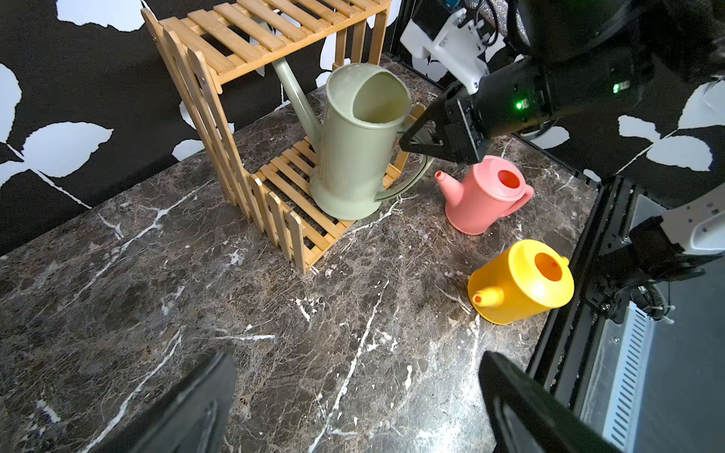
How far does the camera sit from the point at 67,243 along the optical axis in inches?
16.20

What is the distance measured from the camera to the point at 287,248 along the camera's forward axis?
0.41 metres

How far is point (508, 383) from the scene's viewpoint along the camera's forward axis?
80 millimetres

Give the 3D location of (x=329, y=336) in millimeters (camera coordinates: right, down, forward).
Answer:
(-41, 170, 394)

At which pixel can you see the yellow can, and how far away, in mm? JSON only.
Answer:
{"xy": [517, 286], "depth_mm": 349}

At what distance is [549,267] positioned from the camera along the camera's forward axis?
380 mm

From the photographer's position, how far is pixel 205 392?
0.08 metres

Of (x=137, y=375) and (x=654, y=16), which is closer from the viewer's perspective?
(x=654, y=16)

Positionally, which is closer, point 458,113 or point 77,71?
point 458,113

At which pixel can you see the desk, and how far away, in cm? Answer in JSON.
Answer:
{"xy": [195, 294], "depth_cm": 40.0}

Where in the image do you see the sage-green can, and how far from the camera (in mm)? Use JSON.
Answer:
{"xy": [352, 157], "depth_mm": 350}

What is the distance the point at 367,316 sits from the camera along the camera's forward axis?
0.42 m

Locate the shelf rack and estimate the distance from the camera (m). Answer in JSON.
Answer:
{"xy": [219, 129], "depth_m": 0.284}

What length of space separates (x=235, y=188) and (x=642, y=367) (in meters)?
0.74

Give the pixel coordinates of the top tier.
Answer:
[251,35]

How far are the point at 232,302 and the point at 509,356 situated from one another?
45.6cm

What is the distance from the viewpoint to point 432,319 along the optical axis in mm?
427

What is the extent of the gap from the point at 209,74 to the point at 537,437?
0.983 feet

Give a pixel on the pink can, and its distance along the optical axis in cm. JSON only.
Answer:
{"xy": [482, 200], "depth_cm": 44.1}

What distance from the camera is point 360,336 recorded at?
40.0 cm

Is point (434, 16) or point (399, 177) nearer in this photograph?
point (434, 16)

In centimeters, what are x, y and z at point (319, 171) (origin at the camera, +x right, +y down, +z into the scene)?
(-6.5, -7.9, 44.7)

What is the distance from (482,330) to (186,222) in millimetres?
545
